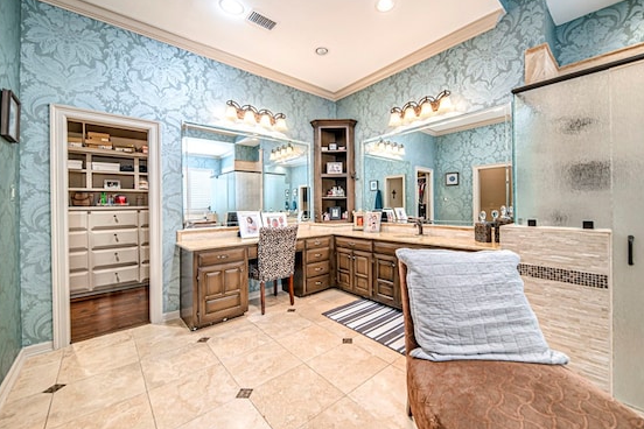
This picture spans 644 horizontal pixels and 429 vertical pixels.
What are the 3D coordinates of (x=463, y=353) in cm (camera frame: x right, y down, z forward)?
(65, 64, 119)

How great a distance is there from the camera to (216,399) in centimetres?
174

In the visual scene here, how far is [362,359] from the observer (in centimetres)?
210

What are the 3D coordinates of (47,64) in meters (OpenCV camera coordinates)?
(-2.30, -1.27, 2.41)

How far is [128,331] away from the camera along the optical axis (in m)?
2.75

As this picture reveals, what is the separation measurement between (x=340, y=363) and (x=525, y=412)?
1.38 meters

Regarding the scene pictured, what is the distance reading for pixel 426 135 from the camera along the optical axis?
3.17 metres

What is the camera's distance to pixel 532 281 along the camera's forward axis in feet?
5.64

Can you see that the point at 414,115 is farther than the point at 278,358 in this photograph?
Yes

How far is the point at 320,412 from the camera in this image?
1582mm

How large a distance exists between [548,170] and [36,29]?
4180 millimetres

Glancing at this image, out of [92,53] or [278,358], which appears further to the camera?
[92,53]

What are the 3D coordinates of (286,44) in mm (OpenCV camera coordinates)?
(-385, -1919, 3054)

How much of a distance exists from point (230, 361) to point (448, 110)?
10.6ft

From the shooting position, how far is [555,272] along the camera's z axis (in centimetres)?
163

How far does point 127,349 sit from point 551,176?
3.61 meters

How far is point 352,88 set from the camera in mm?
4023

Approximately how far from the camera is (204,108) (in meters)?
3.20

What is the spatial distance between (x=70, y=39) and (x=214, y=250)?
223 cm

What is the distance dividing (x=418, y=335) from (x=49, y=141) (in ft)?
10.6

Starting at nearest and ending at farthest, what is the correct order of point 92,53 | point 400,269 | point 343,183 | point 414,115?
point 400,269 < point 92,53 < point 414,115 < point 343,183

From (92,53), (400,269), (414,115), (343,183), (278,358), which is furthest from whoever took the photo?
(343,183)
